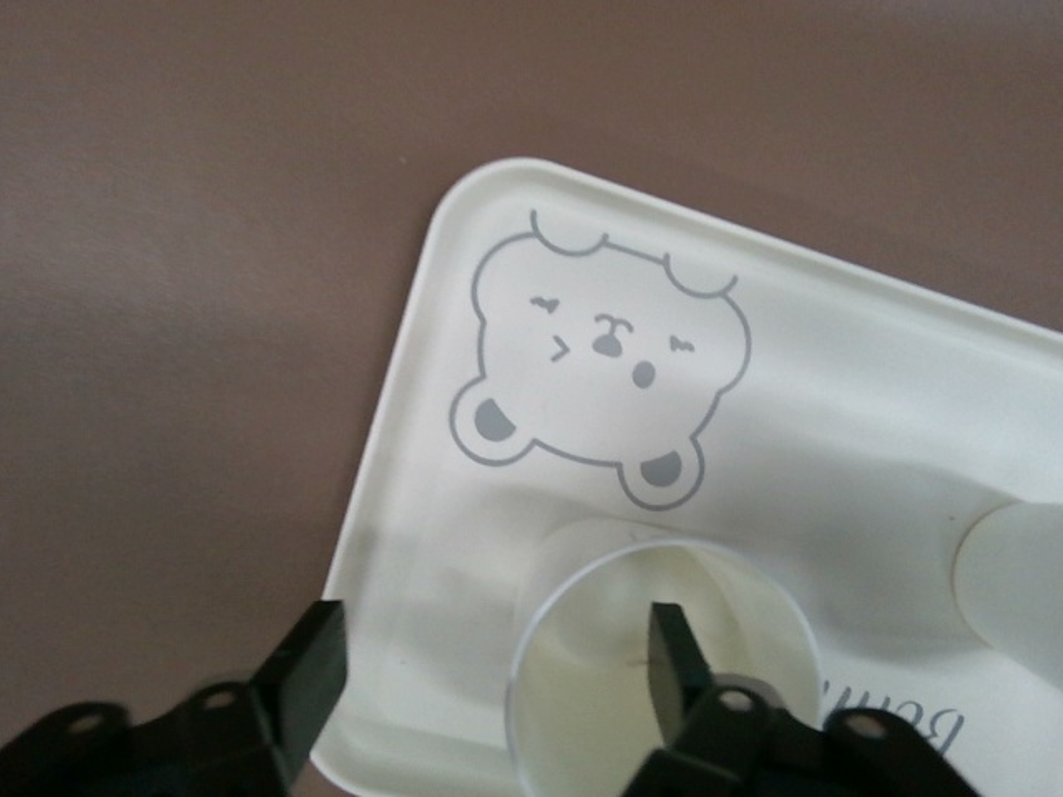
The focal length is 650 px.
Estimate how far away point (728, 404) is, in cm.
23.1
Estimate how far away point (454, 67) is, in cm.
22.3
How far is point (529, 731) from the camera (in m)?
0.18
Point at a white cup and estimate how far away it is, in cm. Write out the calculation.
Location: (1009, 560)
Edges: (1008, 507), (1008, 655)
Size in pixels = 655 − 507 = 148 px
Actual size ≈ 5.3 cm
Depth = focal length × actual size ÷ size in pixels = 650 × 5.3 ÷ 148 = 23.3 cm
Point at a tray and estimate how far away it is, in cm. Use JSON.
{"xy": [615, 352], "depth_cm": 22.6}
